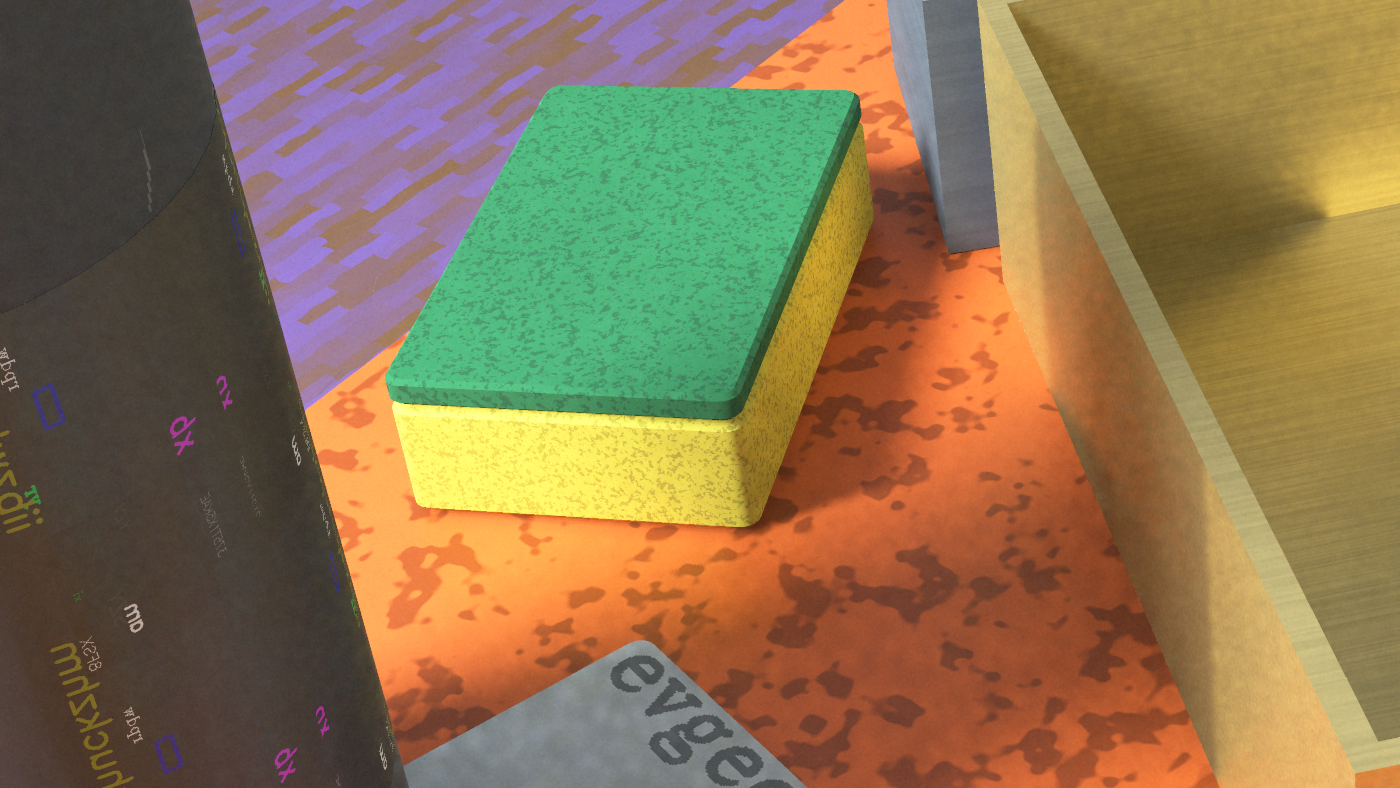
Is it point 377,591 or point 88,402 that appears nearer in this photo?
point 88,402

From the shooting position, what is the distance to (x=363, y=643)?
1.387 ft

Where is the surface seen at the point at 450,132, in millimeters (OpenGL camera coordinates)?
(-179, 188, -2035)

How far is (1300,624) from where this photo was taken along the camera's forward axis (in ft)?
1.287

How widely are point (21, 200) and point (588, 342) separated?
0.207m

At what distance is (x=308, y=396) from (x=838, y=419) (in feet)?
4.171

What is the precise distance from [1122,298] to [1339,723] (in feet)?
0.343

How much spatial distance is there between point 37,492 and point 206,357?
28mm

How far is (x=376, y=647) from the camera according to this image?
1.704 feet

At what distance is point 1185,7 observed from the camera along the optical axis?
548 millimetres

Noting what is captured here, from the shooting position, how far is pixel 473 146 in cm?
201.5

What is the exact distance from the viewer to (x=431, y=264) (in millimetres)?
1899

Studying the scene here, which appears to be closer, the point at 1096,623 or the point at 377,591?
the point at 1096,623

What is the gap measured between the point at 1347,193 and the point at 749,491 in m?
0.147

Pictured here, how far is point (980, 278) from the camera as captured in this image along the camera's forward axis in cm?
58.7

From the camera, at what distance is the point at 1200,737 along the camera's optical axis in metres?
0.470

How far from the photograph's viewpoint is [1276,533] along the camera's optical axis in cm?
50.5

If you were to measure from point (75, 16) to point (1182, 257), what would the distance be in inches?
11.83

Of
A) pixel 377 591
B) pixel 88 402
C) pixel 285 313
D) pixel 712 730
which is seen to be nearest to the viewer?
pixel 88 402

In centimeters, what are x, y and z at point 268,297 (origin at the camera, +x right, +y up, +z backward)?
(-5.9, 1.3, -38.7)

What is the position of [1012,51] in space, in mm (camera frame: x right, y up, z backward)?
(58, 64, -527)

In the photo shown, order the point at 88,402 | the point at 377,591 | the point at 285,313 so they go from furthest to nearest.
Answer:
the point at 285,313
the point at 377,591
the point at 88,402

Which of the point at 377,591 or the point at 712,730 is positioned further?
the point at 377,591
